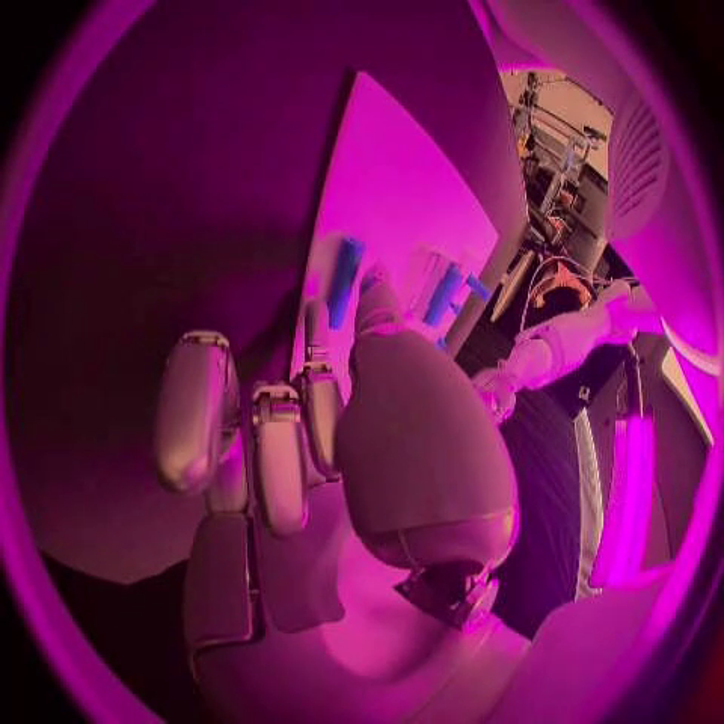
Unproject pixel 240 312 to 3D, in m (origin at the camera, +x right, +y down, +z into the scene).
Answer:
(-0.069, -0.022, 0.106)

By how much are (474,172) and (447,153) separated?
0.218 feet

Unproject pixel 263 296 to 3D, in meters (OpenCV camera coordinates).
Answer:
(-0.056, -0.030, 0.110)

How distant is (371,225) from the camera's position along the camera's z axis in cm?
12.3

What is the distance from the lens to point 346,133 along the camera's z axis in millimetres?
77

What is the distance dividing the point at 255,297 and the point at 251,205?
4.3 centimetres

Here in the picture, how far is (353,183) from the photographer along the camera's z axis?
3.82 inches

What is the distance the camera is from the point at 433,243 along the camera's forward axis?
18.4 centimetres

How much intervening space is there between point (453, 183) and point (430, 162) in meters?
0.046

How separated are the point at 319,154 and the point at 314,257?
0.046m

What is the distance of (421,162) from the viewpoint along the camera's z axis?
114 millimetres

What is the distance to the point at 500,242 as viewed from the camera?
1.153 ft

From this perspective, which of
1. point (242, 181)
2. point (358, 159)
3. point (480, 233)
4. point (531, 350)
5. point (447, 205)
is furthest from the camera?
point (531, 350)

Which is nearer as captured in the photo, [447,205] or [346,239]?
[346,239]

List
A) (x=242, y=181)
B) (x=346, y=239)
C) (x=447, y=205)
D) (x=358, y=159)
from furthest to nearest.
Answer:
1. (x=447, y=205)
2. (x=346, y=239)
3. (x=358, y=159)
4. (x=242, y=181)

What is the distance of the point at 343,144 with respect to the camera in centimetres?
8.0

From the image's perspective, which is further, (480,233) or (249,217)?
(480,233)

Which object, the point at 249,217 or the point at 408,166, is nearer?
the point at 249,217

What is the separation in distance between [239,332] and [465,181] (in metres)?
0.228

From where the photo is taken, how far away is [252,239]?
0.285ft

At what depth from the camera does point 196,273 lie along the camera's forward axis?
7.7 cm

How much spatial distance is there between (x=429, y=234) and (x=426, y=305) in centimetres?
6.8

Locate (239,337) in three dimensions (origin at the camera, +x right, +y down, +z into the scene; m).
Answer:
(-0.074, -0.011, 0.114)
